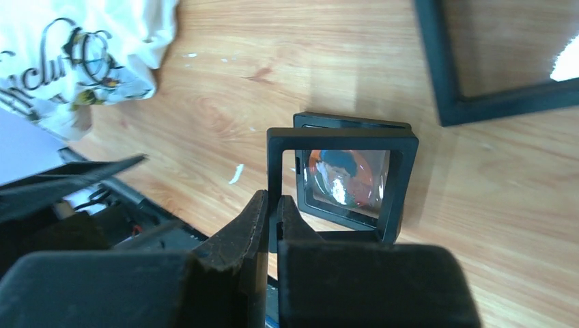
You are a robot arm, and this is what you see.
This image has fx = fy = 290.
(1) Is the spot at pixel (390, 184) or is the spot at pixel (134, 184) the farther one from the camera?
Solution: The spot at pixel (134, 184)
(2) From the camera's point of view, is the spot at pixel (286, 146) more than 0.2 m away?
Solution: No
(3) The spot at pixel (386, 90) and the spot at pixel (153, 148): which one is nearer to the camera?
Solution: The spot at pixel (386, 90)
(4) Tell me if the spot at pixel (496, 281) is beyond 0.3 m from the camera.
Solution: No
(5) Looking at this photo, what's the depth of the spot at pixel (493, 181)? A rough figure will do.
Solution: ~0.14 m
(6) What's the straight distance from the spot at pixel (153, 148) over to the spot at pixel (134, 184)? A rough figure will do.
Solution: ~0.12 m
